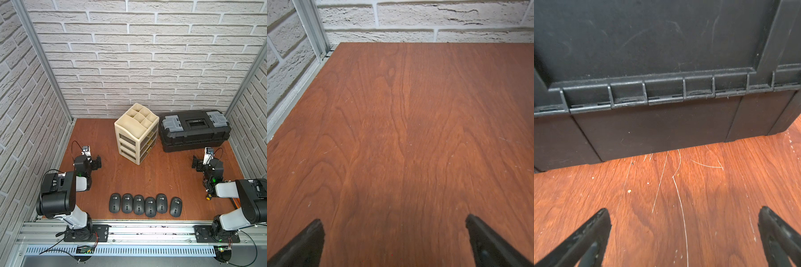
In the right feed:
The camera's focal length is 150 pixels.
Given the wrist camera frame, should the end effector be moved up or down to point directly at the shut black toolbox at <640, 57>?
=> Up.
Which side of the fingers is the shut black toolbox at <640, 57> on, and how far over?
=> 3.4 centimeters left.
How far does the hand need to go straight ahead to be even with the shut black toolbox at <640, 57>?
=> About 5.5 centimeters.
